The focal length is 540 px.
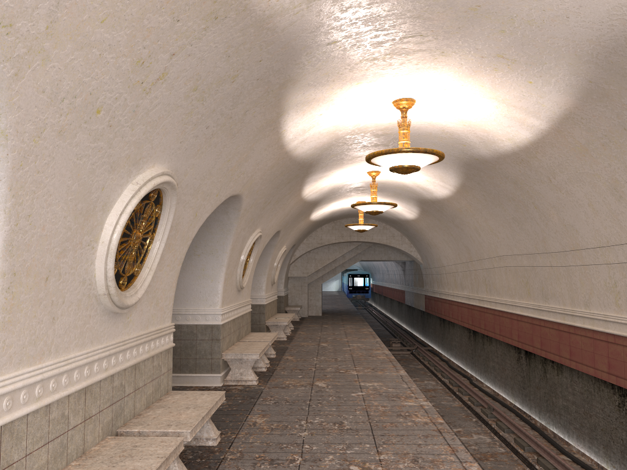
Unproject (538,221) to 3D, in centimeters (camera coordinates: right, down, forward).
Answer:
(370, -23, 892)

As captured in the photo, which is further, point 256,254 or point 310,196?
point 310,196

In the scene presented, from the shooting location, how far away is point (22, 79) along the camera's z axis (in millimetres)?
2408

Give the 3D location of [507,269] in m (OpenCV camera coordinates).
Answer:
(4.09, 0.73, 11.45)

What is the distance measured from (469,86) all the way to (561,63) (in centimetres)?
128

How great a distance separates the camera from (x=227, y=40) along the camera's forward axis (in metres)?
3.79

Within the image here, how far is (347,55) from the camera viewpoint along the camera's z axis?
524 cm

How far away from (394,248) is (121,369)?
18265 mm

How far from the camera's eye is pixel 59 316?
3468mm

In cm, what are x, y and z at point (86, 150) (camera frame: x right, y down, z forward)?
(-134, -50, 321)

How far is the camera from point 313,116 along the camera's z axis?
22.1 feet

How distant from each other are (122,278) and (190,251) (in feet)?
14.0

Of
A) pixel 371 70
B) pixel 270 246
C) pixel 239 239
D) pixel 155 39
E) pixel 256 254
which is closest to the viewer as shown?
pixel 155 39

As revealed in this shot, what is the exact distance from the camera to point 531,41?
4944mm

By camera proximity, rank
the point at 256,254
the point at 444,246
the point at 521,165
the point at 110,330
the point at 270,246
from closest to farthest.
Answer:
the point at 110,330
the point at 521,165
the point at 256,254
the point at 270,246
the point at 444,246

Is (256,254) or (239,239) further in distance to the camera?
(256,254)

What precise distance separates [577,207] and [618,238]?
80cm

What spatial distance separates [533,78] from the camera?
5.62 metres

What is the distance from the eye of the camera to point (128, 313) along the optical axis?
4.69 m

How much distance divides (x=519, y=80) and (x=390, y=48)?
1527 mm

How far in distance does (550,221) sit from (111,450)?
23.4ft

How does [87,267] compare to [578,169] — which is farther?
[578,169]

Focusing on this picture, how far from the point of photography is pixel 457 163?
9.56 metres
